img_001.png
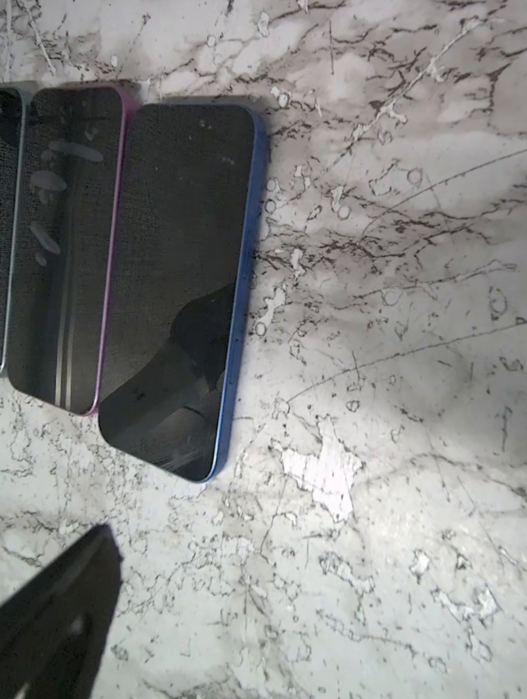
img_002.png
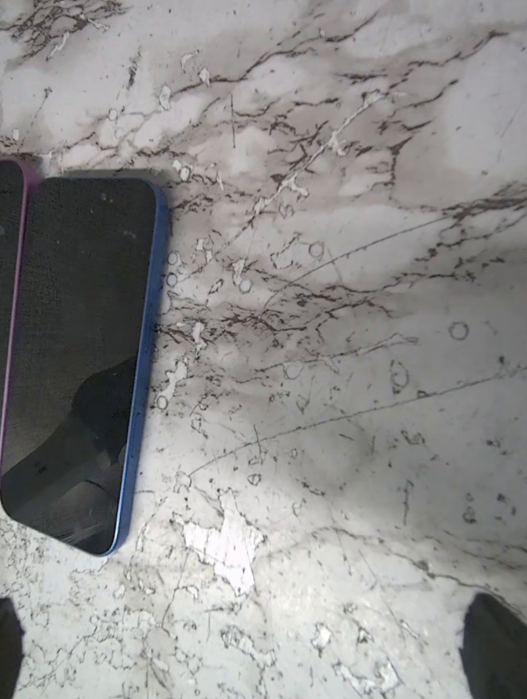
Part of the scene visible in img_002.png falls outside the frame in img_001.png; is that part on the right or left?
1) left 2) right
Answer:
2)
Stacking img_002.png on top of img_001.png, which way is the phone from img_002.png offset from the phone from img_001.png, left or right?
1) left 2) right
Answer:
1)
